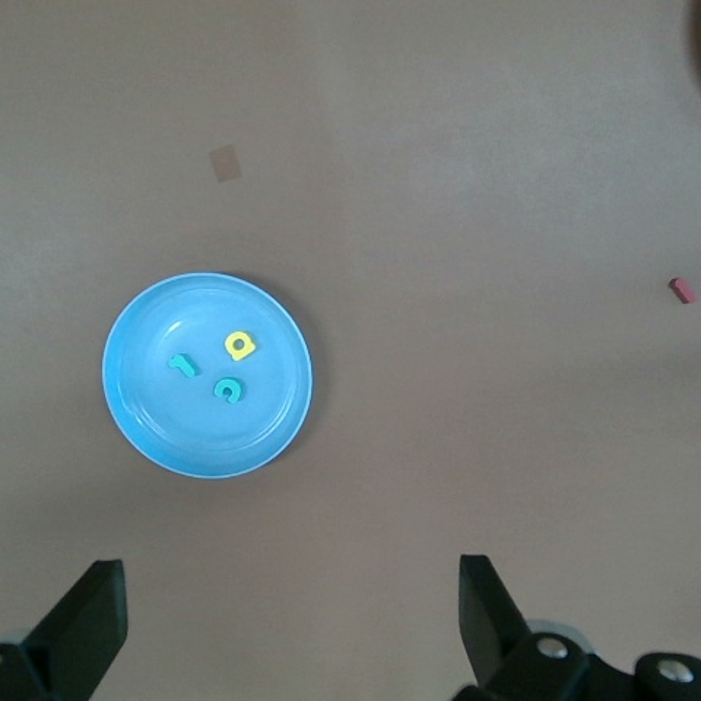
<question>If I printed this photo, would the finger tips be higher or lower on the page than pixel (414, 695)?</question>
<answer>Higher</answer>
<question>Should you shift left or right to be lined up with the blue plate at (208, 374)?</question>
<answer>left</answer>
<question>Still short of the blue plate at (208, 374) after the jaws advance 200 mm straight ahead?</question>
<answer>Yes</answer>
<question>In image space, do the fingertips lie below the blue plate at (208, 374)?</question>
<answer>Yes</answer>
